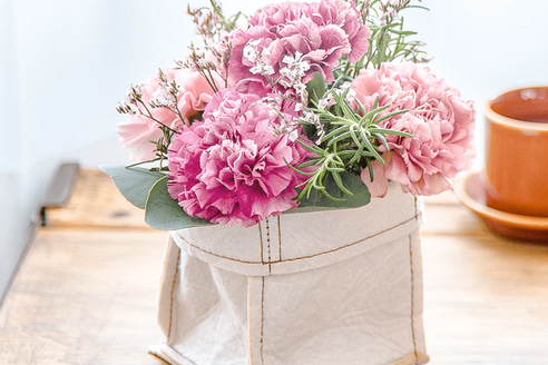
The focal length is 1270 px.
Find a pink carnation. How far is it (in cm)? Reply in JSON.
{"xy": [295, 45], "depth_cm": 66.1}
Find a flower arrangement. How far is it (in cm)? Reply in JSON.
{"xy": [291, 115], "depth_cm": 66.0}
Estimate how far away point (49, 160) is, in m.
1.10
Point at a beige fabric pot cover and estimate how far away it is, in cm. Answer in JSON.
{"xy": [296, 301], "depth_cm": 71.3}
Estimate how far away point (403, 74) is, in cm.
68.6
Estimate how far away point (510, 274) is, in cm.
87.6
